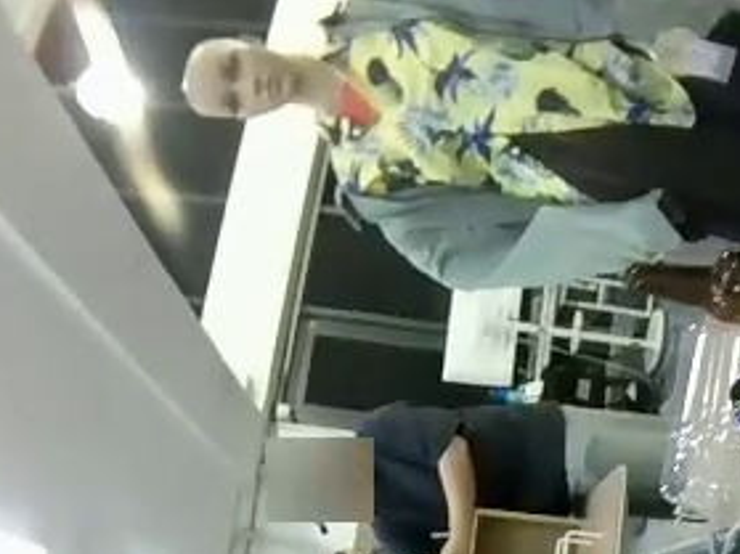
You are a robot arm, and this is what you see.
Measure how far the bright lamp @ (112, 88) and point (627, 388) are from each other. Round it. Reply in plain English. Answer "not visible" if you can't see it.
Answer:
The vector from the bright lamp @ (112, 88) to point (627, 388) has a length of 3.3 meters.
